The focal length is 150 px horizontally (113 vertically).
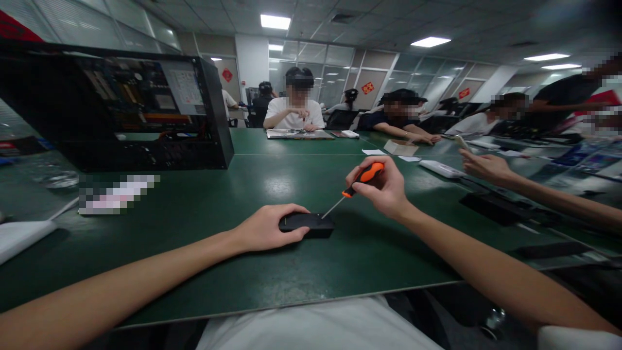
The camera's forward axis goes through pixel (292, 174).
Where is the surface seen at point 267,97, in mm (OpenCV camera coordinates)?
(-362, -1516, 2240)

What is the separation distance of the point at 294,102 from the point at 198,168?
2.952 ft

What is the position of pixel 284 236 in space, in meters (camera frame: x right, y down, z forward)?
(-0.011, 0.128, 0.238)

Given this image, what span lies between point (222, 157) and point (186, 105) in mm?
199

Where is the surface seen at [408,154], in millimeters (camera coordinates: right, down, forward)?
(592, -137, 768)

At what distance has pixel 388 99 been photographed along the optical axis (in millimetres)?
1226

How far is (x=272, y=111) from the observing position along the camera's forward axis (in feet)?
3.654

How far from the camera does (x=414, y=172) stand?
2.010ft

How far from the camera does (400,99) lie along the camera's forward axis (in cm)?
119.0

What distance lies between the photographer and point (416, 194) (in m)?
0.487

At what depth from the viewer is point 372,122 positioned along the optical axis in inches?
53.51

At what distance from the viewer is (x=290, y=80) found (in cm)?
101.7

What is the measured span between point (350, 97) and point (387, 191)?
8.863 ft

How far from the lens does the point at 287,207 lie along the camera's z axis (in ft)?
0.896

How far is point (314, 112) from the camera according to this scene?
1278mm

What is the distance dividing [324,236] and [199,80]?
52.9 centimetres
